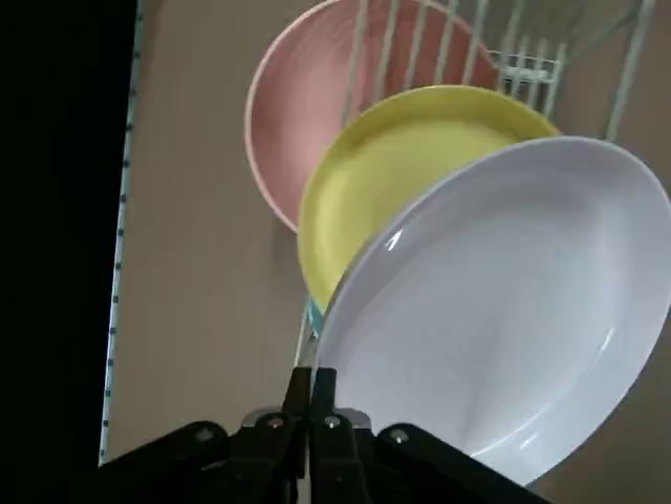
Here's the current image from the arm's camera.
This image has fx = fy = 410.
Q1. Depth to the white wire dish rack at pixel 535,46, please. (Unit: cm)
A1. 41.3

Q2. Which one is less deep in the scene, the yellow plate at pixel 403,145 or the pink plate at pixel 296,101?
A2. yellow plate

